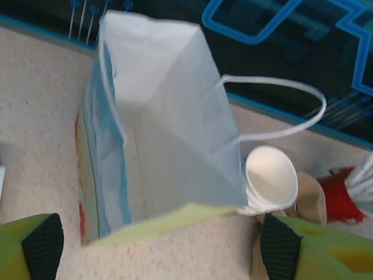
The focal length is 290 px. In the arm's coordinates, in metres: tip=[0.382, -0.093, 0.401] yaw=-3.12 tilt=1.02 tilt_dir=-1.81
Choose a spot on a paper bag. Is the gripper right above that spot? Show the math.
Paper bag: pixel (158, 124)
Going straight down, the gripper lands at: (59, 264)
Error right in the picture: about 0.107 m
Error up in the picture: about 0.198 m
Picture right, in the arm's axes = (cos(yaw), sin(yaw)) = (cos(-3.12), sin(-3.12)) = (-1.000, -0.022)
Picture up, in the arm's axes = (-sin(yaw), cos(yaw)) = (0.022, -1.000)
Move = error right * picture right + error up * picture up = 0.107 * (-1.000, -0.022) + 0.198 * (0.022, -1.000) = (-0.103, -0.200) m
New position = tip + move = (0.382, -0.093) + (-0.103, -0.200) = (0.279, -0.293) m
Length of the move = sqrt((-0.103)^2 + (-0.200)^2) = 0.225 m
Lined up (within 0.02 m)? 0.225 >= 0.02, so no
